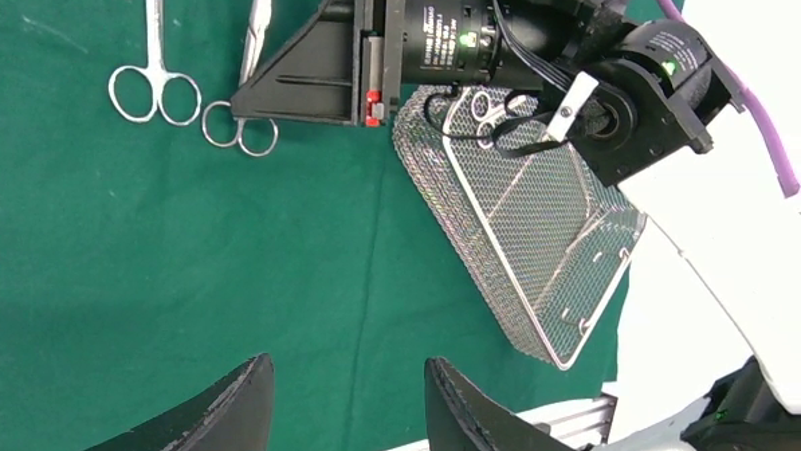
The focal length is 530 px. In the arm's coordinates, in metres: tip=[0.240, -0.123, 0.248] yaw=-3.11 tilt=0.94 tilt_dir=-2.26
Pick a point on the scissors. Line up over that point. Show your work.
Scissors: pixel (154, 71)
Going straight down, the gripper lands at: (109, 265)
Gap right in the picture: about 0.036 m
Gap up in the picture: about 0.113 m
Picture right, in the arm's axes = (cos(yaw), sin(yaw)) = (cos(-3.11), sin(-3.11)) = (-1.000, -0.032)
Picture up, in the arm's axes = (-sin(yaw), cos(yaw)) = (0.032, -1.000)
Move = gap right * picture right + gap up * picture up = 0.036 * (-1.000, -0.032) + 0.113 * (0.032, -1.000) = (-0.032, -0.114) m
Goal = tip + move = (0.240, -0.123) + (-0.032, -0.114) = (0.208, -0.237) m
Distance to move = sqrt((-0.032)^2 + (-0.114)^2) = 0.118 m
Lined up already (within 0.02 m)? 0.118 >= 0.02, so no
